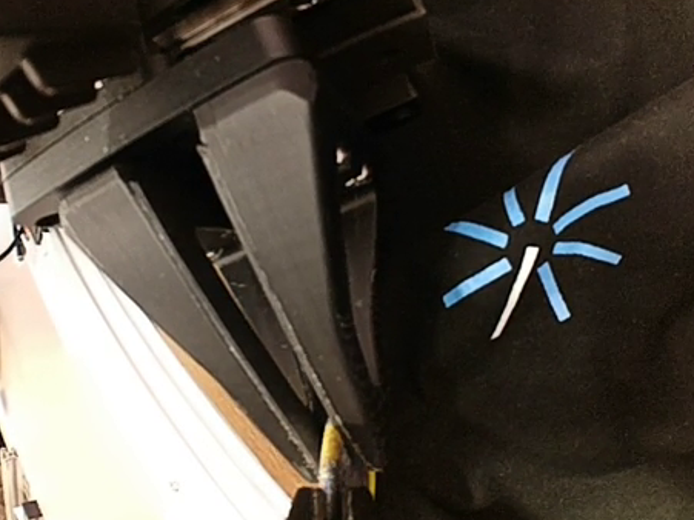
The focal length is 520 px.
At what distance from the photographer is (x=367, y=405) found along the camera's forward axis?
0.100 meters

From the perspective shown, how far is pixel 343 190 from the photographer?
13.2 centimetres

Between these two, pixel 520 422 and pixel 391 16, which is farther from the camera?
pixel 520 422

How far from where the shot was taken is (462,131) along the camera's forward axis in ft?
0.525

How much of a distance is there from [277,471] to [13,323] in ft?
1.782

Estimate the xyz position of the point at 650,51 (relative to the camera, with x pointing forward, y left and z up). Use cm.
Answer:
(11.8, -8.3, 5.6)

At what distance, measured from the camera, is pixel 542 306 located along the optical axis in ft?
0.460

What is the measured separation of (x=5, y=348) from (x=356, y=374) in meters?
0.751

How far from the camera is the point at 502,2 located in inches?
5.73

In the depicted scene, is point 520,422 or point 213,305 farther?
point 520,422

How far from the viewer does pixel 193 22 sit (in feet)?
0.292

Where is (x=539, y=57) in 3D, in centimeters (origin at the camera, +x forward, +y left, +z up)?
(14.1, -5.8, 6.0)

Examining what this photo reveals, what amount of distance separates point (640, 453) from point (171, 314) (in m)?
0.128

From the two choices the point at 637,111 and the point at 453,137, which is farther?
the point at 453,137

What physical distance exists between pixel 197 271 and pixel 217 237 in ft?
0.080

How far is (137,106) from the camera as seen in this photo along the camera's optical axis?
0.086 meters

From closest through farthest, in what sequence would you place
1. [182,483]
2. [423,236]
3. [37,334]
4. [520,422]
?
[520,422] → [423,236] → [182,483] → [37,334]

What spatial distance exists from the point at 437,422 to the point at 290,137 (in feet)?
0.397

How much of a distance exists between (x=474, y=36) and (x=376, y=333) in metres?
0.099

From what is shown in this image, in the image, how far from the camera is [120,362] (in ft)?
1.146

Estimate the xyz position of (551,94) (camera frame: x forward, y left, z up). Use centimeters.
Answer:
(14.0, -6.0, 4.8)

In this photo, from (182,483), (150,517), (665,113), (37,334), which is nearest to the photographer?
(665,113)

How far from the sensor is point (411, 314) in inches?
6.74
